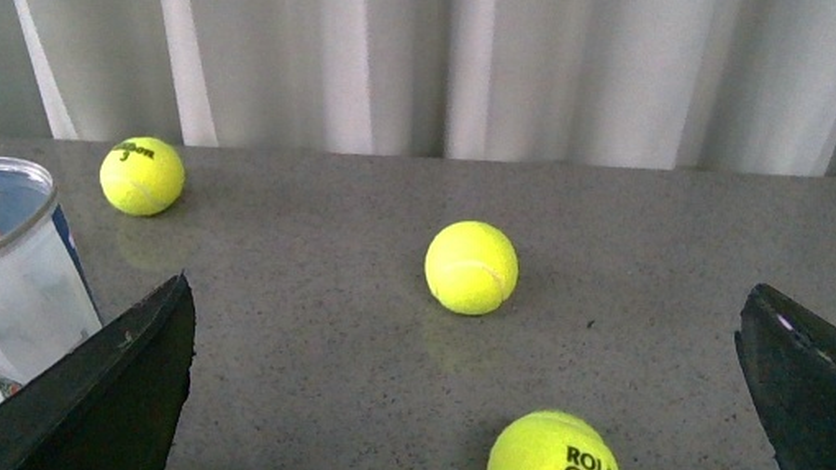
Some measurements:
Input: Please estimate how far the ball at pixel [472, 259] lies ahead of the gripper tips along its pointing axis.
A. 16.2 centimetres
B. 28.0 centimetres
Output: B
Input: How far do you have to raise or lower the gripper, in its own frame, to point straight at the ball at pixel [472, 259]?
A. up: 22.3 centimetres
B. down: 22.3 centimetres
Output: B
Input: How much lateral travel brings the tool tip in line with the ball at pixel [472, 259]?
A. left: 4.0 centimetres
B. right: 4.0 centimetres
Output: B
